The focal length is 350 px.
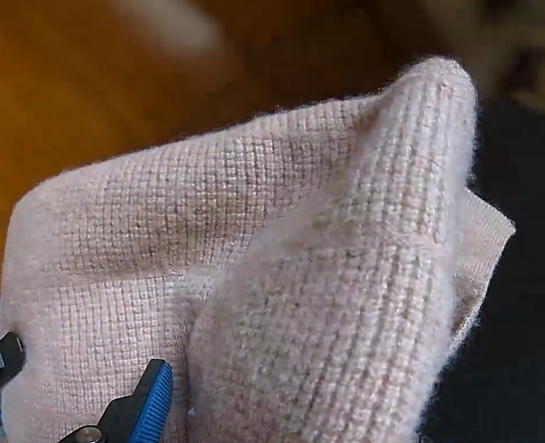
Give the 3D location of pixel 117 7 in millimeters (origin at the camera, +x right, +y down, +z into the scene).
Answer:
(-354, -534, 676)

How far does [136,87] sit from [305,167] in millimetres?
794

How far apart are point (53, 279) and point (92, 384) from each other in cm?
5.0

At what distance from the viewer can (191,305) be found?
0.12m

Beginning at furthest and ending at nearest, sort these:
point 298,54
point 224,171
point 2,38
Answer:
point 298,54 > point 2,38 > point 224,171

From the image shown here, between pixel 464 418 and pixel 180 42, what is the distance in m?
0.90

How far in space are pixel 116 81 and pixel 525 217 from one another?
83.2cm

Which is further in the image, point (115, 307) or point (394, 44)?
point (394, 44)

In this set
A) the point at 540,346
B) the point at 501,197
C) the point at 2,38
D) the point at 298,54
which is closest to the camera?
the point at 540,346

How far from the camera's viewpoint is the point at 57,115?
0.69 meters

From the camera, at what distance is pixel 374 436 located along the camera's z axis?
0.06 m

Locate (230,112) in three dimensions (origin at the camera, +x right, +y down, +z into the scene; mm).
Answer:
(-105, -288, 889)

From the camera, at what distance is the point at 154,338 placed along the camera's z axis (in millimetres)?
121

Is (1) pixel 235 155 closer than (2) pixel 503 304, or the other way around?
(1) pixel 235 155

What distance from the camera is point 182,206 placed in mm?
123

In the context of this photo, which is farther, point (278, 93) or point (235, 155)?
point (278, 93)

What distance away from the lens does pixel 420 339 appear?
0.210ft

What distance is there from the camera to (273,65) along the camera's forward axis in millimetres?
900

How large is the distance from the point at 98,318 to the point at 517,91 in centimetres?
82.2

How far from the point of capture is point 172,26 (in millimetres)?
754

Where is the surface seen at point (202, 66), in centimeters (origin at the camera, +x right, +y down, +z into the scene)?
(-17.0, -40.0, 82.1)

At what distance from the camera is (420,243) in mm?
71
